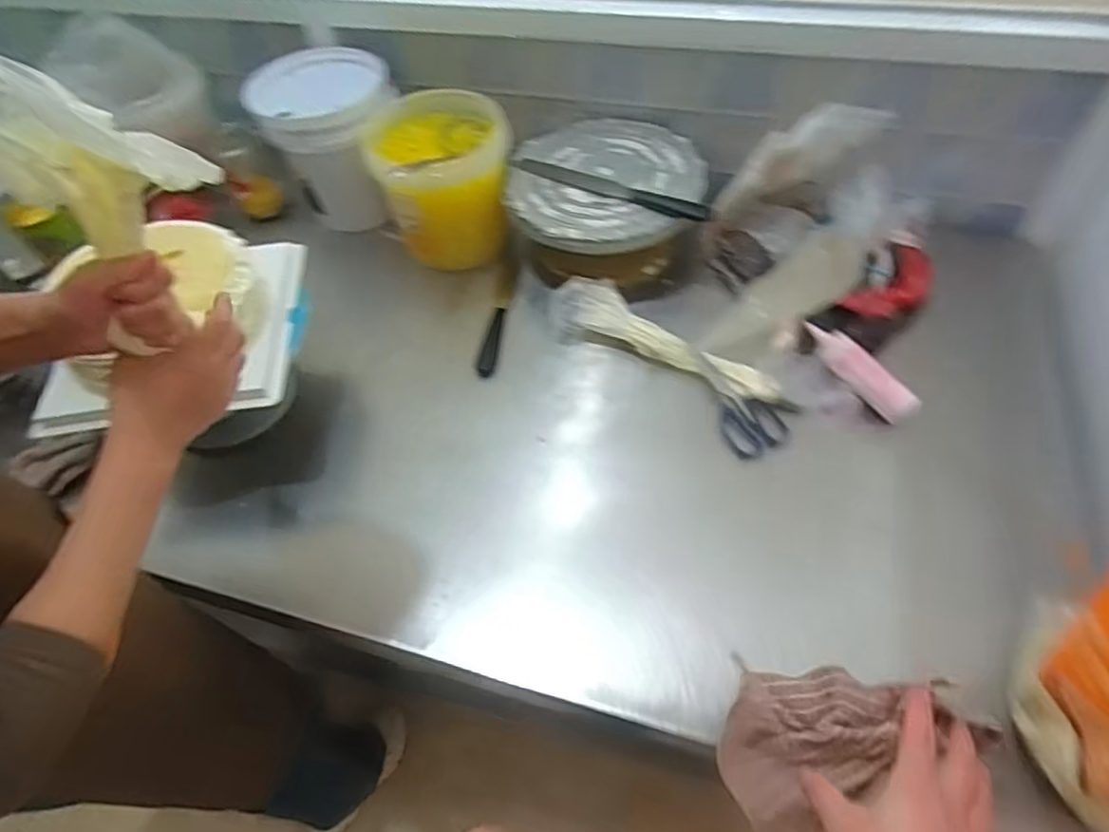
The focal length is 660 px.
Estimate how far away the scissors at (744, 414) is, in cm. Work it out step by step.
Edges: (703, 353), (748, 461)
True size across the view ≈ 14.9 cm
Apparent size = sqrt((748 - 703)^2 + (461 - 353)^2) = 117 px
Distance = focal length * true size / apparent size = 660 * 14.9 / 117 = 84.1 cm
